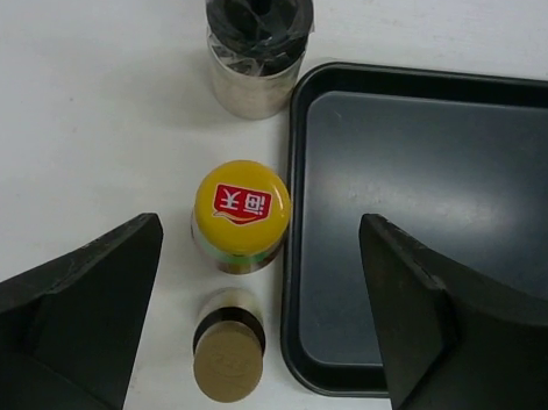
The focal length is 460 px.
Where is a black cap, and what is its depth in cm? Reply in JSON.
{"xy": [260, 5], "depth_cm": 24.2}
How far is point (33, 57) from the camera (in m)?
0.351
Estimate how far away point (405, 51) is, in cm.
37.8
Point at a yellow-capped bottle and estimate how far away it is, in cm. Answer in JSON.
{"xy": [243, 203], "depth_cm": 15.5}
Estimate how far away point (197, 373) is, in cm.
17.9
